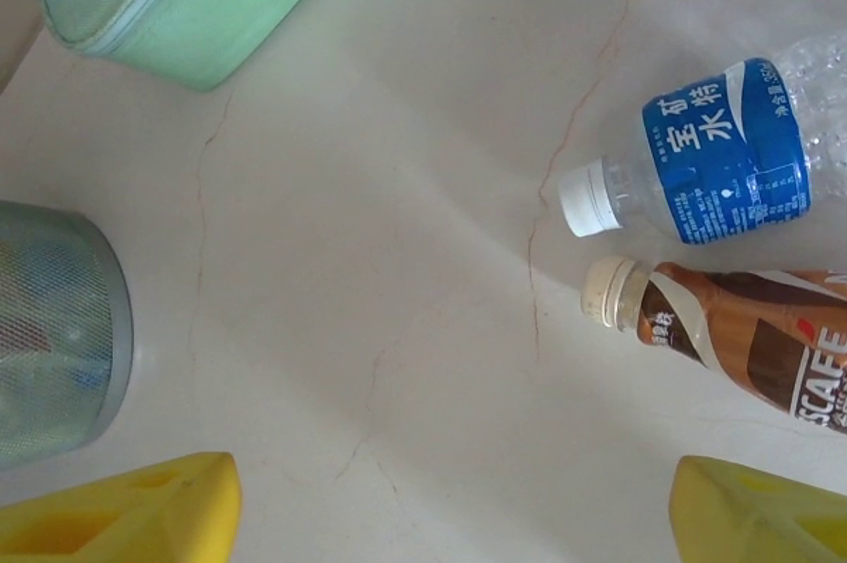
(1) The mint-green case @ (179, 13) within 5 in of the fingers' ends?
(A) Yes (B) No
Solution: B
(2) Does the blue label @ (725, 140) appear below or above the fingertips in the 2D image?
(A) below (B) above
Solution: B
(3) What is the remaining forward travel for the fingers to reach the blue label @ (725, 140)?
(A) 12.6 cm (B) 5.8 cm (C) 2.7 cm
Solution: A
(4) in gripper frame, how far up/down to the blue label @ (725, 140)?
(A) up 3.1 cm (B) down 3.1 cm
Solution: A
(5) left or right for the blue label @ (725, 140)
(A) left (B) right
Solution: B
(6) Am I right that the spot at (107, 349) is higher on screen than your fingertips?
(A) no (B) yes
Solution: B
